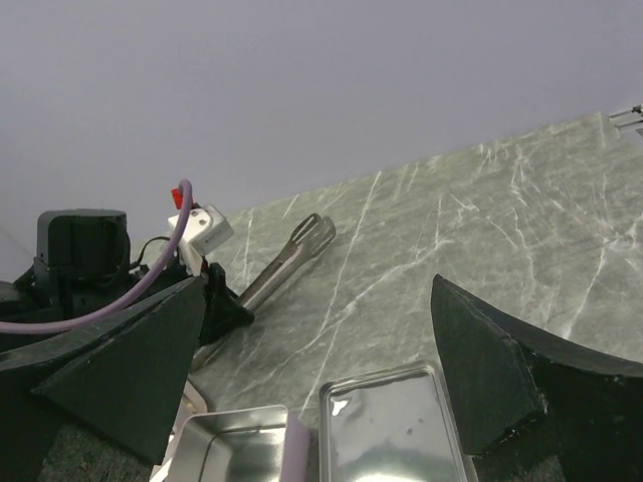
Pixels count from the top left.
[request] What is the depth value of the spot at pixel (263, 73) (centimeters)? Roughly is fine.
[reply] The depth is 57 centimeters.
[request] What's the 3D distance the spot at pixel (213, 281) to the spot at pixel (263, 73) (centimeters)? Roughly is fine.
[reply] Around 33 centimeters.
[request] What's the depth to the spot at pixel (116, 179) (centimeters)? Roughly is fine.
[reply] Estimated at 73 centimeters.
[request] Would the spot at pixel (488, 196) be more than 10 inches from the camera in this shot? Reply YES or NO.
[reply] YES.
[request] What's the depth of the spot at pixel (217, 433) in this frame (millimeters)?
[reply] That's 406 millimeters.
